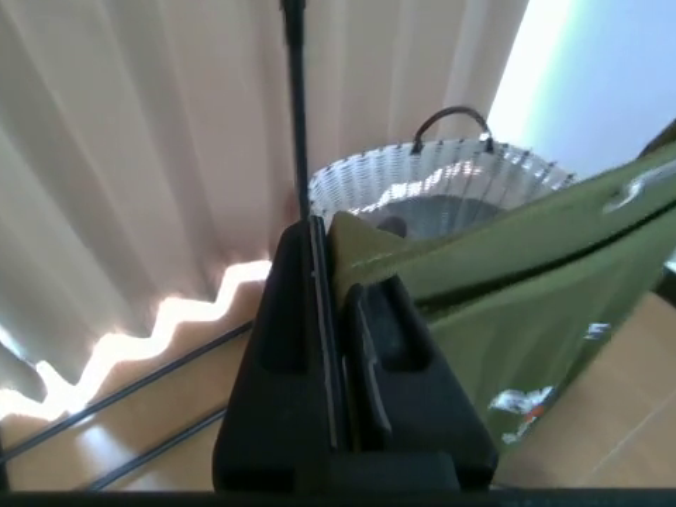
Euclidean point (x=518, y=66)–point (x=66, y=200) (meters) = 1.185
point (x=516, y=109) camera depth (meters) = 1.389
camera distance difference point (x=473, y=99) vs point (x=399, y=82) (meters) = 0.241
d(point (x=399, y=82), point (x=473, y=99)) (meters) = 0.336
